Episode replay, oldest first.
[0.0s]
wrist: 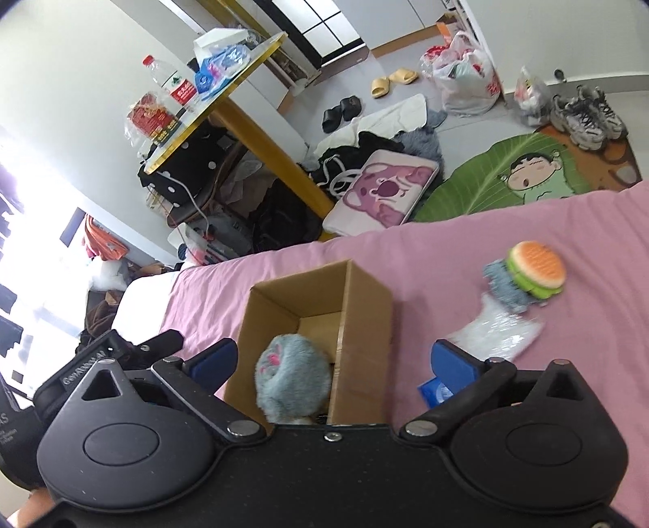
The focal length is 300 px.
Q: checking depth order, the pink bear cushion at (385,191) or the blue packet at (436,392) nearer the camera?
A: The blue packet.
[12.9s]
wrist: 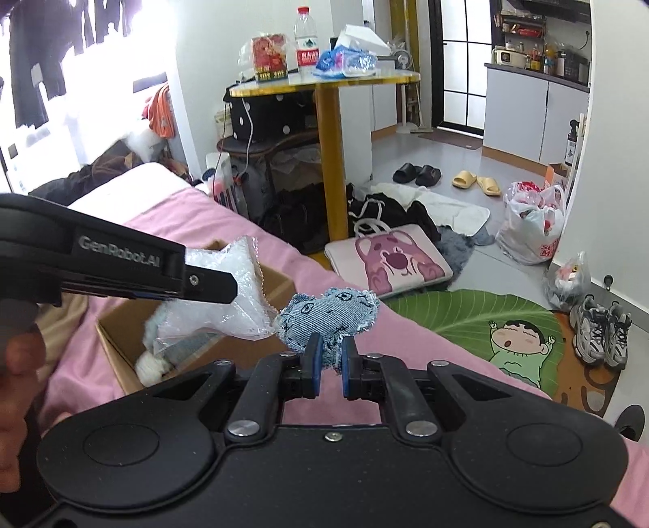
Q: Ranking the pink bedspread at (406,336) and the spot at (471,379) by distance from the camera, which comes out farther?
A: The pink bedspread at (406,336).
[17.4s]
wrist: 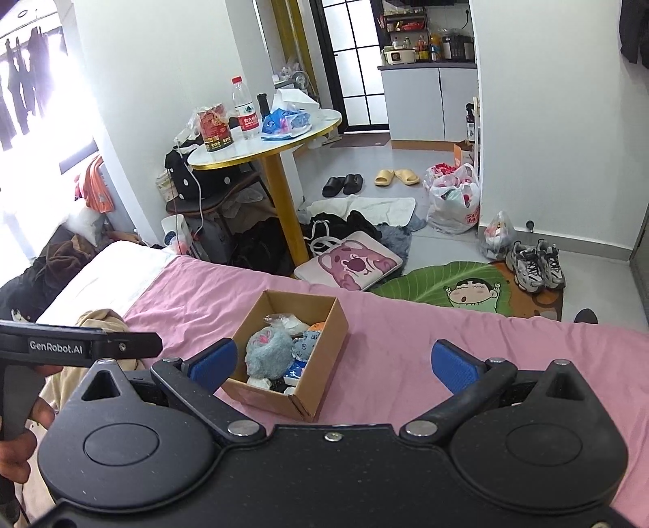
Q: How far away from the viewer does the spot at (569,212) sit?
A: 106.4 cm.
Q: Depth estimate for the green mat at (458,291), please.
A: 114.8 cm.
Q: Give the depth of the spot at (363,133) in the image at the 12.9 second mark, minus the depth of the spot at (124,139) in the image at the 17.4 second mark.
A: 40.2 cm.
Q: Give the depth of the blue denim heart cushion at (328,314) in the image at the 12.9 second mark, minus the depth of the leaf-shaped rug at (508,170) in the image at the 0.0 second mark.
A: -67.5 cm.
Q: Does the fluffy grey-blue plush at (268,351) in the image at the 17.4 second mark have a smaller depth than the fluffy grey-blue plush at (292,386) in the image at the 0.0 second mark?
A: No.
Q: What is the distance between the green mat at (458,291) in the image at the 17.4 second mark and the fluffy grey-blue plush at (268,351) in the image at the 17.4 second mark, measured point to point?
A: 91.7 cm.
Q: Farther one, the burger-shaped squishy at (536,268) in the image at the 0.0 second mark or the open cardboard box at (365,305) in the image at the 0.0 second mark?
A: The open cardboard box.
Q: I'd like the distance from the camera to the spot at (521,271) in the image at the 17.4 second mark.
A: 106.6 cm.
